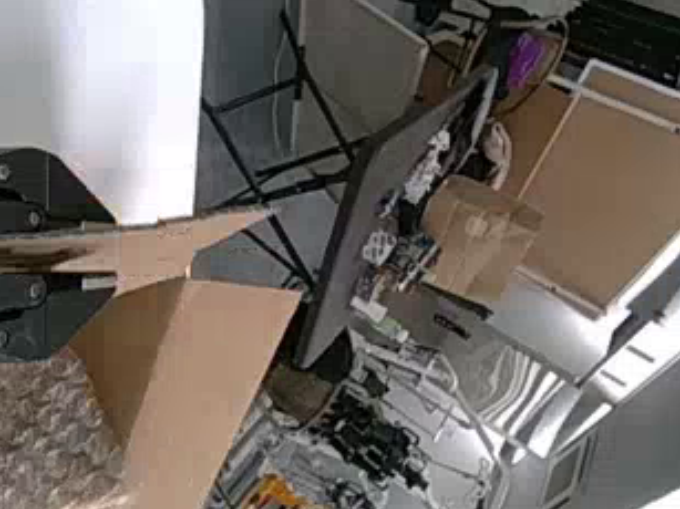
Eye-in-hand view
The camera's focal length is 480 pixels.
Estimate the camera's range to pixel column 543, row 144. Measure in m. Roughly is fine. approx. 2.8 m
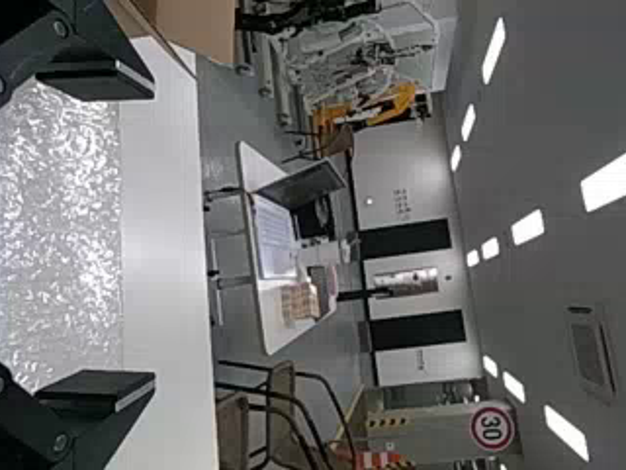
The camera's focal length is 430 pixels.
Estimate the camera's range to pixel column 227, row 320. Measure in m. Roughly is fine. approx. 2.6 m
